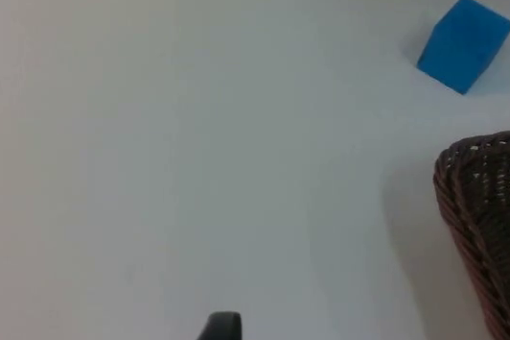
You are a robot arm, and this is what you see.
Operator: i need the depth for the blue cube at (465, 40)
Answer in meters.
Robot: 0.475 meters
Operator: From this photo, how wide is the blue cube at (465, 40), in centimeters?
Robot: 5.2 centimeters
